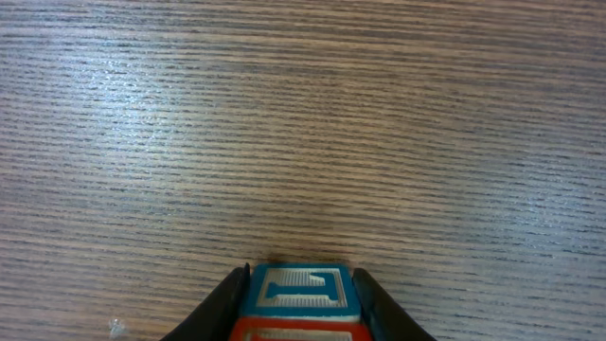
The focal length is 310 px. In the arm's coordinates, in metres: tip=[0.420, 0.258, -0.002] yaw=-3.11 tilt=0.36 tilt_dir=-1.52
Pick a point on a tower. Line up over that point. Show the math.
Tower: pixel (298, 286)
Going straight down, the gripper lands at: (299, 282)
Gap right in the image ≈ -0.001 m
Gap up in the image ≈ 0.003 m
Image right, in the arm's axes = (cos(yaw), sin(yaw)) = (cos(-3.11), sin(-3.11)) = (-1.000, -0.032)
Image up, in the arm's axes = (-sin(yaw), cos(yaw)) = (0.032, -1.000)
Move = gap right × image right + gap up × image up = -0.001 × (-1.000, -0.032) + 0.003 × (0.032, -1.000) = (0.001, -0.003) m
New position = tip + move = (0.420, 0.258) + (0.001, -0.003) = (0.421, 0.255) m
Length of the move = √(0.001² + (-0.003)²) = 0.003 m
Lined up before moving (within 0.02 m)? 0.003 < 0.02, so yes
